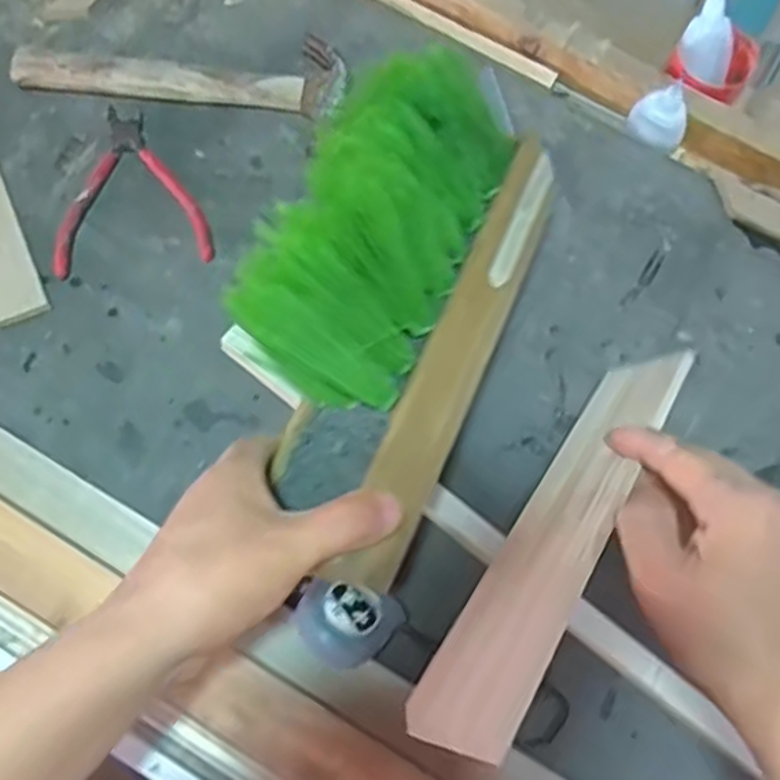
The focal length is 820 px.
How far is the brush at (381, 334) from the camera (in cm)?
45.9
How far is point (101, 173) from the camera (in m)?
0.62
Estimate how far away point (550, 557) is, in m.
0.42
